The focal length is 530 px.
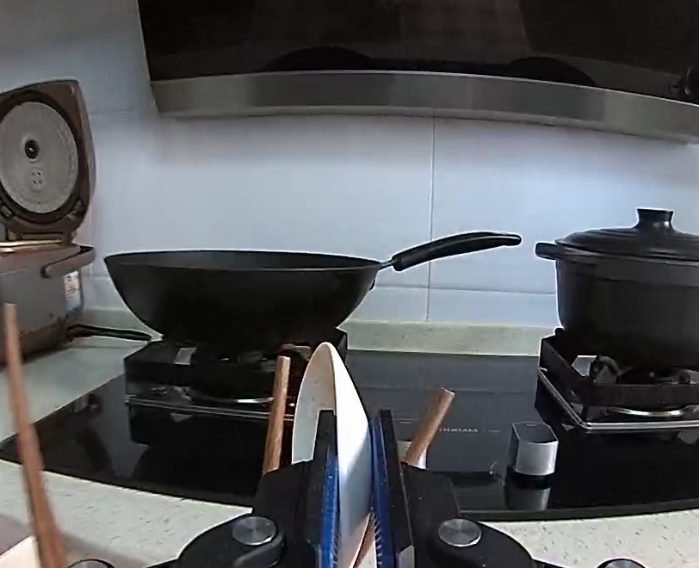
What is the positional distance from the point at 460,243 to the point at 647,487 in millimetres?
380

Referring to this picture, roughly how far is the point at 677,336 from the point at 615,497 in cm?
19.3

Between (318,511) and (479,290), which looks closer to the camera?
(318,511)

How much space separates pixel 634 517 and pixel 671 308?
21.9 cm

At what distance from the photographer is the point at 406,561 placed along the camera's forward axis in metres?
0.074

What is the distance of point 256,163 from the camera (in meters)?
0.855

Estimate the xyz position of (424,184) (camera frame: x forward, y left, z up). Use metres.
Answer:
(0.833, -0.120, 0.159)

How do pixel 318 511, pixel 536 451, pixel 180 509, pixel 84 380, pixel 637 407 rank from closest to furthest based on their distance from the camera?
1. pixel 318 511
2. pixel 180 509
3. pixel 536 451
4. pixel 637 407
5. pixel 84 380

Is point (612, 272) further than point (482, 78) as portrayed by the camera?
No

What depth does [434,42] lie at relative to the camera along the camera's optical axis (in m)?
0.677

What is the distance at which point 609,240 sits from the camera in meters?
0.500

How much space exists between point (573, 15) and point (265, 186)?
0.547 metres

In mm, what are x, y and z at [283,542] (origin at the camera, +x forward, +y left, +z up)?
(77, 11, -41)

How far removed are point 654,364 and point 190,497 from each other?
0.448 meters

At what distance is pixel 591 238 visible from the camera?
51.4 cm

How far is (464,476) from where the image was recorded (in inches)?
15.41

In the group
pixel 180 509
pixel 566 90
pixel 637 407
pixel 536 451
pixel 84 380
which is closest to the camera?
pixel 180 509

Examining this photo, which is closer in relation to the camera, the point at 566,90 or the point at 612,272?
the point at 612,272

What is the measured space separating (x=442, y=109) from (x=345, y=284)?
36.8 cm

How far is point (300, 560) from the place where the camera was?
0.075 metres

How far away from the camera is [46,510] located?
20.3 centimetres

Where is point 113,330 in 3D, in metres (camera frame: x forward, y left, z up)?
(0.847, 0.404, -0.079)

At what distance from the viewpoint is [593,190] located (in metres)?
0.807
